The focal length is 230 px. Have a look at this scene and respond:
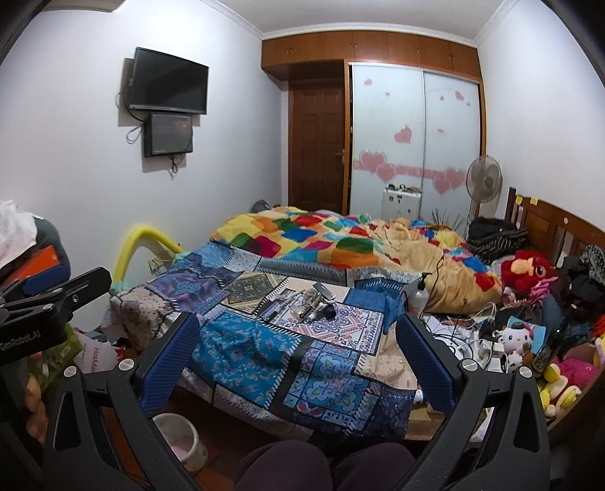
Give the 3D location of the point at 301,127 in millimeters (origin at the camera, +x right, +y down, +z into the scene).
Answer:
(89, -1694, 2894)

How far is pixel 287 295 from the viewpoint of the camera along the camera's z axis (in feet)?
2.379

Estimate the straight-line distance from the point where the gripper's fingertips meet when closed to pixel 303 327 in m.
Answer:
0.484

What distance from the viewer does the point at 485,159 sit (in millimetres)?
1383

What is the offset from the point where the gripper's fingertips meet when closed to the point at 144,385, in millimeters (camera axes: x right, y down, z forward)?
(-62, 18, -62)

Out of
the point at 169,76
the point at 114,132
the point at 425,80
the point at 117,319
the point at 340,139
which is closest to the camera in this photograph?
the point at 117,319

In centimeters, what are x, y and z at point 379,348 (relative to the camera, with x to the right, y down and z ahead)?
(20.5, 23.7, 50.3)

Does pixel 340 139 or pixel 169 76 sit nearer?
pixel 169 76

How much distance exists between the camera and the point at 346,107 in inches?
80.84

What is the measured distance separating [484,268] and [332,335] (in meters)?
0.800

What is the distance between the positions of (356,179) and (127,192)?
2.096 meters

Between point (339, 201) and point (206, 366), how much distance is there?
287.9 cm

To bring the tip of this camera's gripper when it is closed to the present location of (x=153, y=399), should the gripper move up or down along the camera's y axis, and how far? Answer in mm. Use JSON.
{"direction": "down", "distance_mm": 27}

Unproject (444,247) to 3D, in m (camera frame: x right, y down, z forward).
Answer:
(0.855, -0.015, 1.141)

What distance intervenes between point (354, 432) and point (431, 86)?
279.6cm

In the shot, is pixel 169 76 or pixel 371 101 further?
pixel 371 101

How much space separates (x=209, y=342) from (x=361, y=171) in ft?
7.350

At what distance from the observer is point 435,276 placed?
734 millimetres

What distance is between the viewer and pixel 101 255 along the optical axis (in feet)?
3.242

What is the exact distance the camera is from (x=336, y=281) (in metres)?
0.852

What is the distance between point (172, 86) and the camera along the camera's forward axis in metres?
1.106

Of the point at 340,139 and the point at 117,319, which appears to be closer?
the point at 117,319

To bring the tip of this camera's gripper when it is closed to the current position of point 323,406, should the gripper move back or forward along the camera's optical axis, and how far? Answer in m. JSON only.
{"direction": "forward", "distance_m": 0.297}

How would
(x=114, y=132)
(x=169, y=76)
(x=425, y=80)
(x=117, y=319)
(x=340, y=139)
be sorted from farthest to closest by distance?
(x=340, y=139)
(x=425, y=80)
(x=169, y=76)
(x=114, y=132)
(x=117, y=319)

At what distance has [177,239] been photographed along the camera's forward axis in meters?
1.600

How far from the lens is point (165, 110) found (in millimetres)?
1131

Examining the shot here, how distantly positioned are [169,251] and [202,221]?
43.5cm
